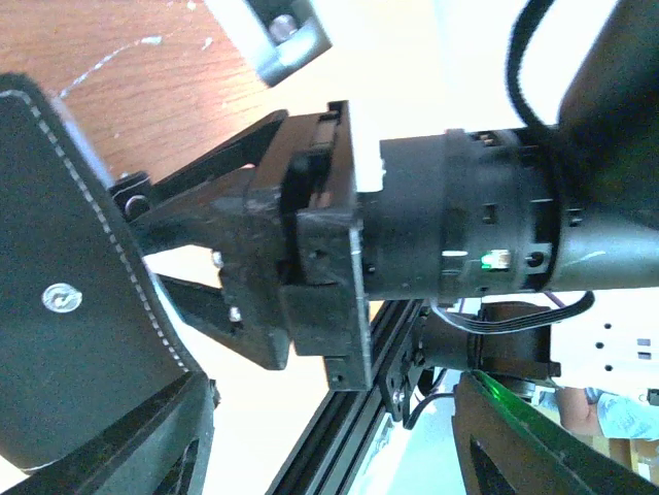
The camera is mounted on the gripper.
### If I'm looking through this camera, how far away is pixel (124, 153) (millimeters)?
174

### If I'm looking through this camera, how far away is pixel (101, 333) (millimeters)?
112

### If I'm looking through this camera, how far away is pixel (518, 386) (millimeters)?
374

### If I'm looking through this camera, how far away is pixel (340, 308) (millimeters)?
103

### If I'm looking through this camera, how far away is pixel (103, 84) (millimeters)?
166

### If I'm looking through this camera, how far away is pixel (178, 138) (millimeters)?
198

